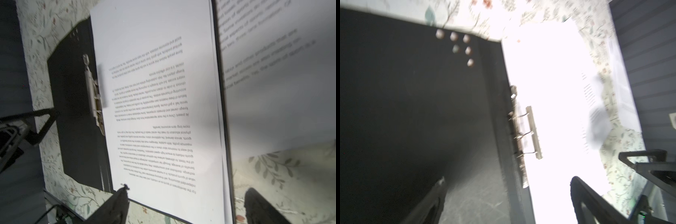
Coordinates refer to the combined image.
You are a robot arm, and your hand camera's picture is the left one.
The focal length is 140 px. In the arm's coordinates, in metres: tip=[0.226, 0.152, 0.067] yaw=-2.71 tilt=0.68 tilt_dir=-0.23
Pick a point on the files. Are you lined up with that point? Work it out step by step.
Files: at (157, 94)
Spot straight below the gripper: (214, 166)
Error right in the image ≈ -0.075 m
Error up in the image ≈ 0.073 m
Image right, in the arm's axes = (cos(yaw), sin(yaw)) = (cos(-2.71), sin(-2.71)) = (-0.908, -0.418)
Image up, in the arm's axes = (-sin(yaw), cos(yaw)) = (0.418, -0.908)
Move = error right * image right + error up * image up = -0.075 * (-0.908, -0.418) + 0.073 * (0.418, -0.908) = (0.099, -0.035) m
Target = tip + move = (0.226, 0.152) + (0.099, -0.035) = (0.325, 0.117) m
Length of the move = sqrt(0.099^2 + (-0.035)^2) = 0.105 m
Lined up (within 0.02 m)? 0.105 >= 0.02, so no
